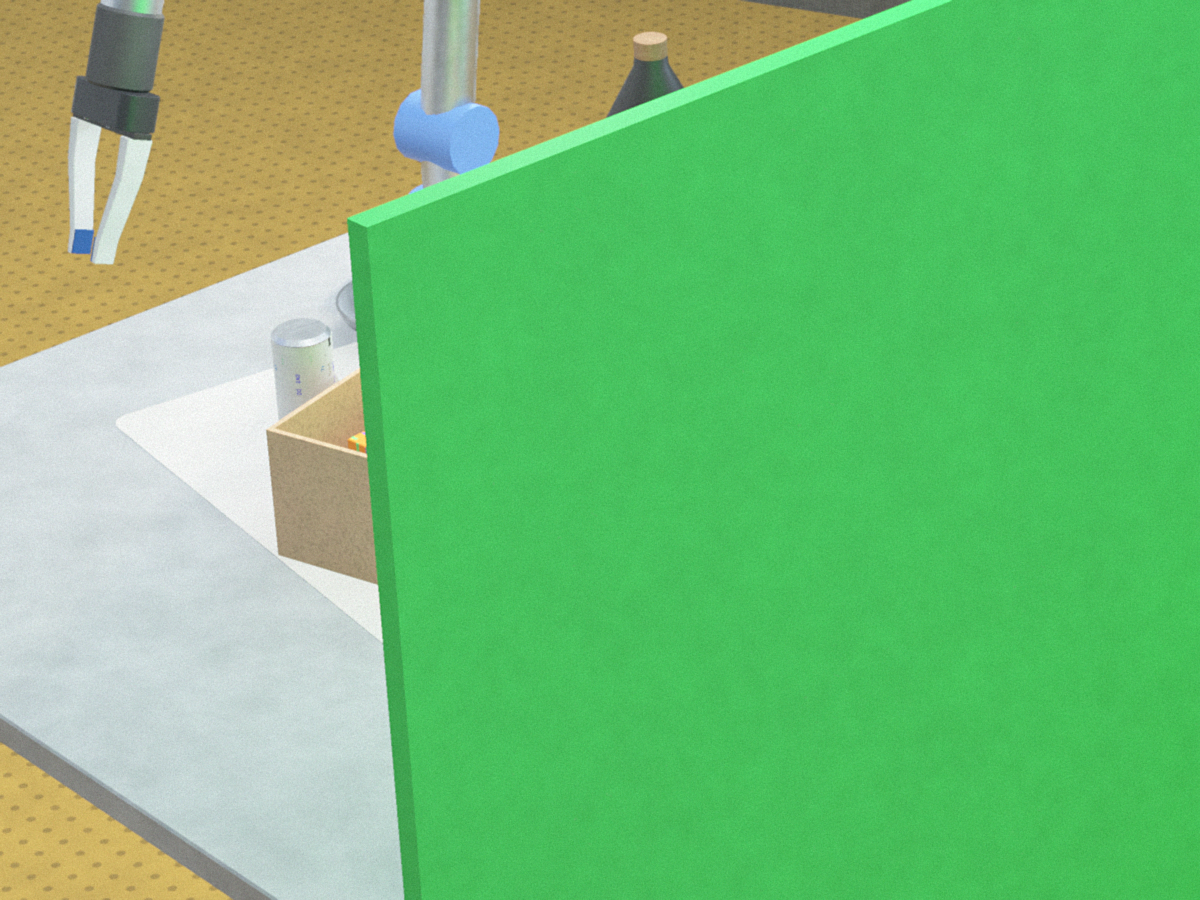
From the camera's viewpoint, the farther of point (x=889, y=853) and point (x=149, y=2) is point (x=149, y=2).
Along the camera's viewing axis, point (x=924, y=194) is 2.57 meters out.
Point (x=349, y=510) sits 3.02 meters from the camera.
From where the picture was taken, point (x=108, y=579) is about 3.07 meters away.
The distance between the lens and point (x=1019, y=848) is 2.91 meters.
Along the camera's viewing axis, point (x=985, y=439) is 2.71 meters out.
